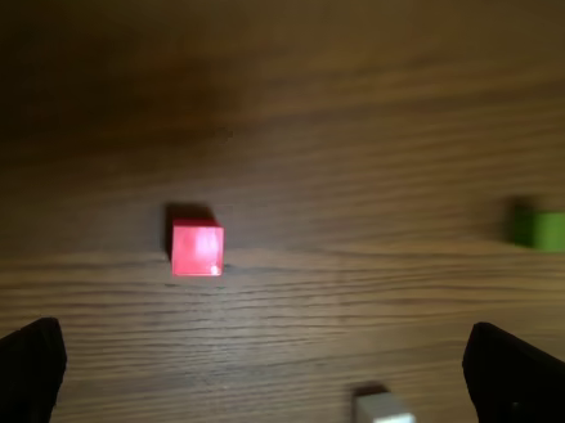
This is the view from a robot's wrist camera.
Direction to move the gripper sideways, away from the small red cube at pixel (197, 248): right.
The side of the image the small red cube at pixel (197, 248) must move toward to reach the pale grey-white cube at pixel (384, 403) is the right.
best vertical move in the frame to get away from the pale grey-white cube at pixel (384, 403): up
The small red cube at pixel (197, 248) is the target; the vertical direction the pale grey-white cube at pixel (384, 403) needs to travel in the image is up.
